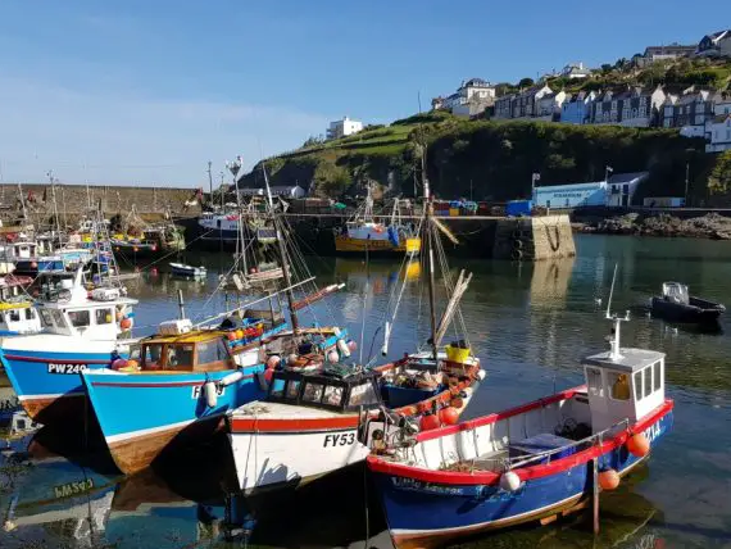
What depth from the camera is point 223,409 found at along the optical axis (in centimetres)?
1661

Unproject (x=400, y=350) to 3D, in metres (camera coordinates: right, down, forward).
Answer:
(1.40, 3.05, 28.00)

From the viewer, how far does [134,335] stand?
100ft

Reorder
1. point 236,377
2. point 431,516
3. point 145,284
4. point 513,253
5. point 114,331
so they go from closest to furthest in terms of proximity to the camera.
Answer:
point 431,516
point 236,377
point 114,331
point 145,284
point 513,253

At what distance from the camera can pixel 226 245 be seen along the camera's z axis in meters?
76.8

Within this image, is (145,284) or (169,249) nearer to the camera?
(145,284)

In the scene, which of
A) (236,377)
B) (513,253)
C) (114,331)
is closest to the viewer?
(236,377)

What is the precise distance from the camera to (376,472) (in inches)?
457

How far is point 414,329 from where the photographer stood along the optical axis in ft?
108

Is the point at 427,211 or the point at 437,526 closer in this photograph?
the point at 437,526

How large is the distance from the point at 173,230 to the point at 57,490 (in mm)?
62154

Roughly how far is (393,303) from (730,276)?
27.0 m

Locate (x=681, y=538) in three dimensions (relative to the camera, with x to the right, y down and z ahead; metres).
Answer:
(5.79, 4.83, 12.82)

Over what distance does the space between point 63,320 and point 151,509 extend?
343 inches

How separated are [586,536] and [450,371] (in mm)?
6165

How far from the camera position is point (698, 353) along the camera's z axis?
27.5 meters

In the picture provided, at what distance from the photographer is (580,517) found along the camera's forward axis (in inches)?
532

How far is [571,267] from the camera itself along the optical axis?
195 ft

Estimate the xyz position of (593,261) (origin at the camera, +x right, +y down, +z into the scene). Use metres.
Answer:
(20.58, -1.20, 63.95)

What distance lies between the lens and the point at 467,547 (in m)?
12.2

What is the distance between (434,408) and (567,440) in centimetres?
299

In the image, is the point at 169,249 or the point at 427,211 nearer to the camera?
the point at 427,211

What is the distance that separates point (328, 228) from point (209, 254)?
13463 millimetres
